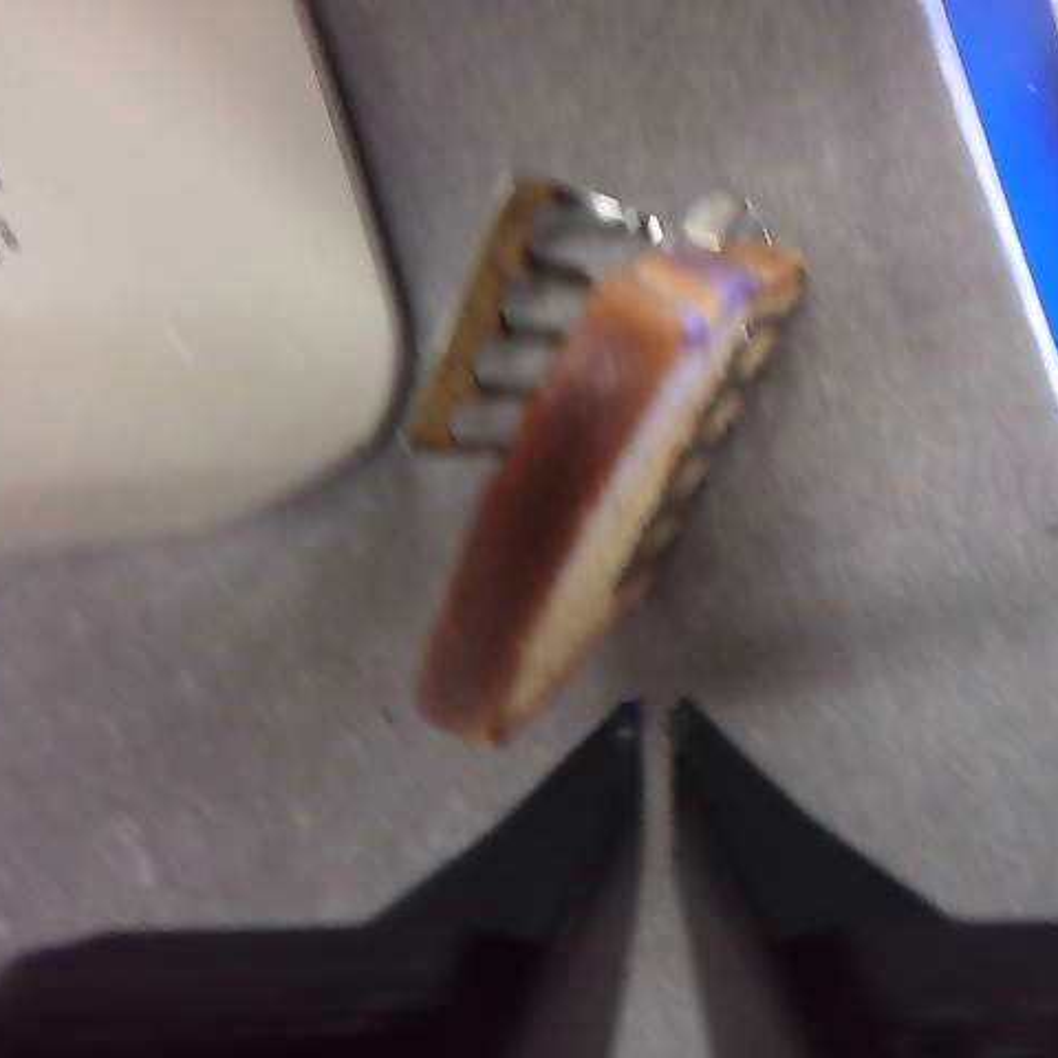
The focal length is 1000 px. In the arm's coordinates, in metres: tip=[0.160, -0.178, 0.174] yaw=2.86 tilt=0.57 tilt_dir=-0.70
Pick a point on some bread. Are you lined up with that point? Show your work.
Bread: pixel (567, 523)
Where the gripper would land: (962, 556)
Error right in the image ≈ -0.036 m
Error up in the image ≈ 0.023 m
Image right, in the arm's axes = (cos(yaw), sin(yaw)) = (cos(2.86), sin(2.86)) = (-0.961, 0.278)
Image up, in the arm's axes = (-sin(yaw), cos(yaw)) = (-0.278, -0.961)
Move = error right × image right + error up × image up = -0.036 × (-0.961, 0.278) + 0.023 × (-0.278, -0.961) = (0.028, -0.032) m
New position = tip + move = (0.160, -0.178) + (0.028, -0.032) = (0.188, -0.210) m
Distance to move = √(0.028² + (-0.032)²) = 0.043 m
Lined up (within 0.02 m)? 0.043 ≥ 0.02, so no
